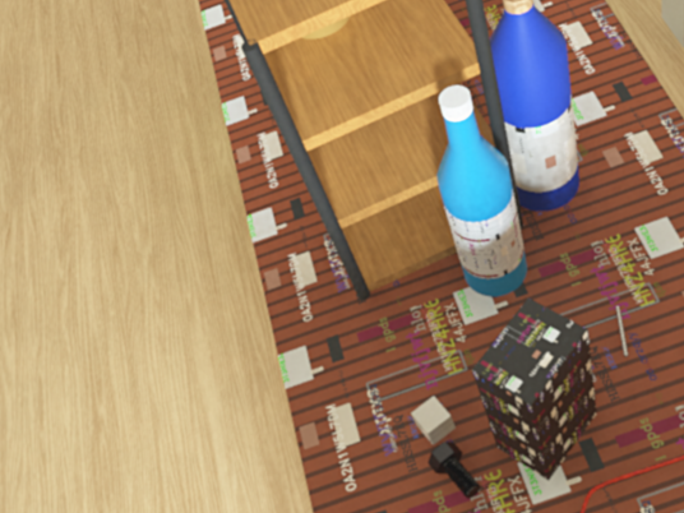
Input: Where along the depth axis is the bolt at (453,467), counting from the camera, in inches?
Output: 38.5
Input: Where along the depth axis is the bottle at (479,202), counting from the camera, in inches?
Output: 38.0
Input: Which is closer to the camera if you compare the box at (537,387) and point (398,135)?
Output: box at (537,387)
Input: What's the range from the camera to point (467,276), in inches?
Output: 43.5
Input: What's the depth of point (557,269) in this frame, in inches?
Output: 43.6
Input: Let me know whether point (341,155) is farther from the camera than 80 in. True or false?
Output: False
